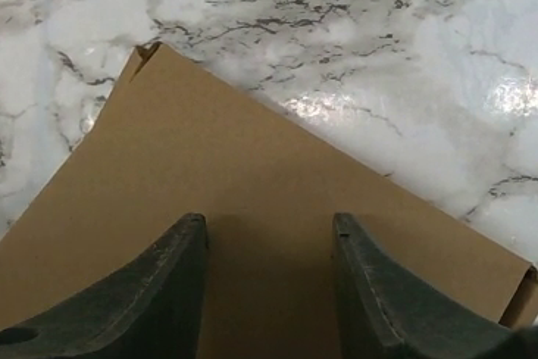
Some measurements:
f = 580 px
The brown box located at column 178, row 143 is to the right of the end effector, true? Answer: Nope.
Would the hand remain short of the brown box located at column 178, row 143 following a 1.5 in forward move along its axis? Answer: Nope.
